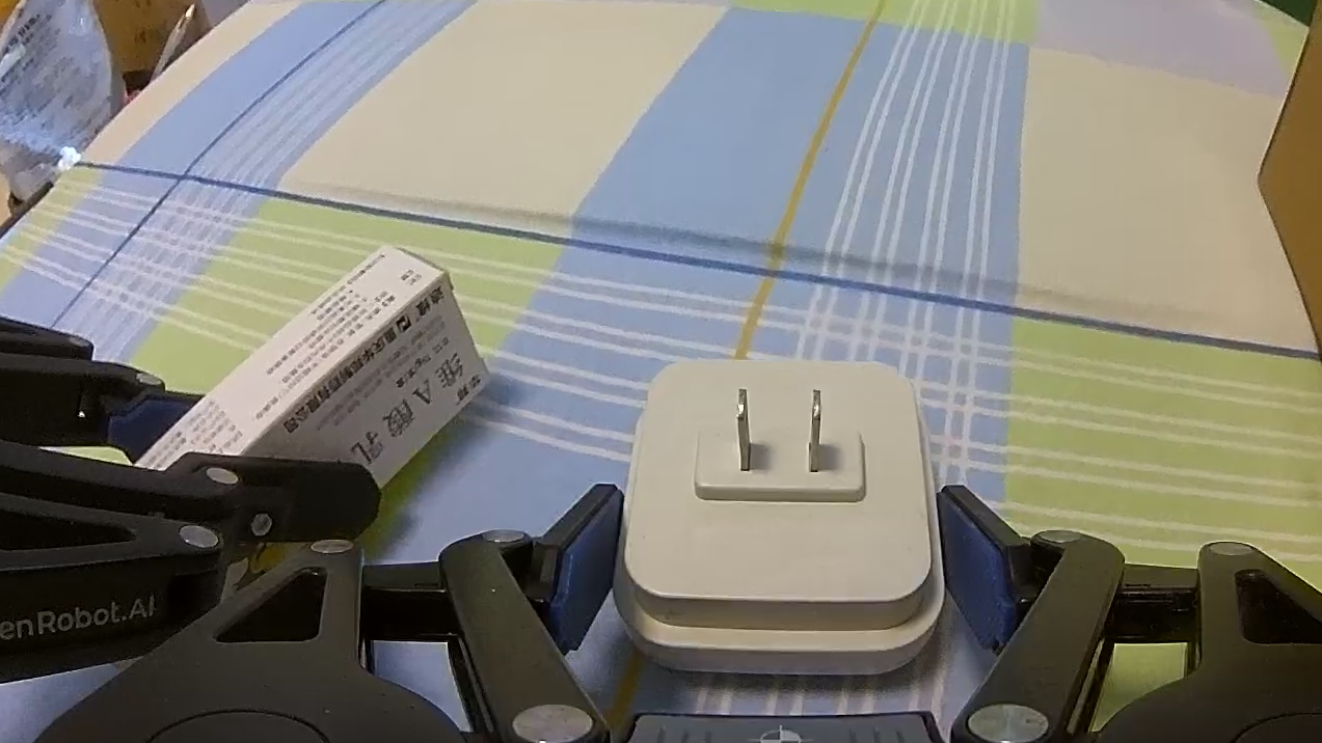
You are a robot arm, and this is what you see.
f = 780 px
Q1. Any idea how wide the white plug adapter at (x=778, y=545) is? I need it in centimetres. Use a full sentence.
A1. The white plug adapter at (x=778, y=545) is roughly 5.2cm across.

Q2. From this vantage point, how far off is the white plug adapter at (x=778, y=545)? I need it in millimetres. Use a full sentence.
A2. Looking through the camera, the white plug adapter at (x=778, y=545) is about 122mm away.

